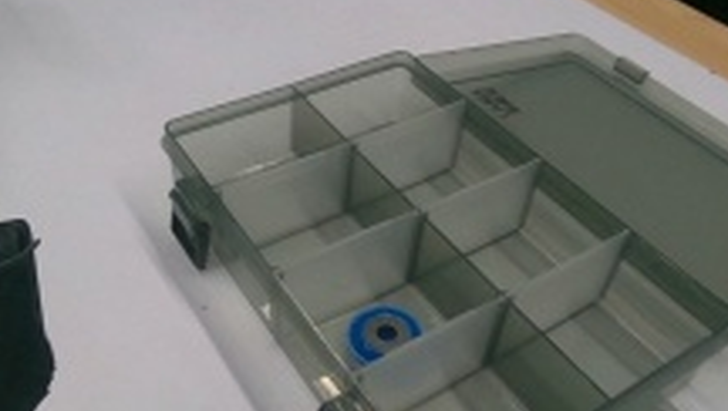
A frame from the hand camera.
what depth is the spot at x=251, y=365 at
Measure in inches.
About 10.8 inches from the camera.
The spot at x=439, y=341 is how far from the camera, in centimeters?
The spot at x=439, y=341 sits about 24.5 centimeters away.
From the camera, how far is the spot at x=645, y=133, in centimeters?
Somewhere near 39.3 centimeters.
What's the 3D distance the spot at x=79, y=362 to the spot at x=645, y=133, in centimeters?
29.9 centimeters
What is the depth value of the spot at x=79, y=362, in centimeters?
Looks like 26.7 centimeters.
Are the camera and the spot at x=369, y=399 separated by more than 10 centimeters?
Yep.
